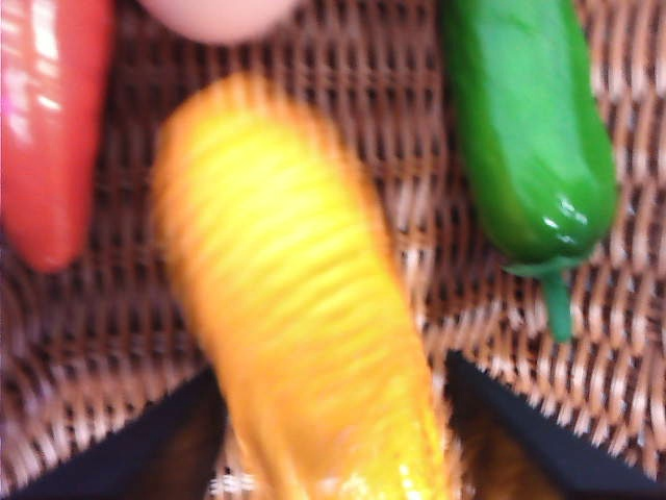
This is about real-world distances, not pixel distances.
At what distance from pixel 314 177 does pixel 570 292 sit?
0.082 metres

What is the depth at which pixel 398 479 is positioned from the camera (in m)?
0.090

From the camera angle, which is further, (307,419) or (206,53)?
(206,53)

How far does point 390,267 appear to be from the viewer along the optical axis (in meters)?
0.102

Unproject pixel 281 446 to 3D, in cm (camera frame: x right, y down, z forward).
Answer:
(-1.1, 3.8, 9.1)

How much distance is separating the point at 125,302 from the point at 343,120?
75mm

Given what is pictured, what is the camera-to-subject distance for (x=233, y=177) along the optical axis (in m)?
0.091

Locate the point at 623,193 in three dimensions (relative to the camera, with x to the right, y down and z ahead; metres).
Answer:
(0.071, -0.014, 0.119)

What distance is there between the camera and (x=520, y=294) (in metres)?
0.145

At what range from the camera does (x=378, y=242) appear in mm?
101

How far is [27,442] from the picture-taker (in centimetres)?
11.6

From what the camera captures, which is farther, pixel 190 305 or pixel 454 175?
pixel 454 175

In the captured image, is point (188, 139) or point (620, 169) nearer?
point (188, 139)

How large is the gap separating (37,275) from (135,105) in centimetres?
4.7

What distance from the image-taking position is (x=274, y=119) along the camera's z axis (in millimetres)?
98

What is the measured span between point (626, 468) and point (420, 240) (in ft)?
0.254

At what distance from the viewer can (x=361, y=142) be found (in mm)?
130

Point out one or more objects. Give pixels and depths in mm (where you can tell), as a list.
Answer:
- pinkish ball (219, 14)
- red-orange carrot (48, 125): 93 mm
- basket (353, 63): 127 mm
- yellow-orange corn (302, 270): 90 mm
- green pepper (526, 135): 108 mm
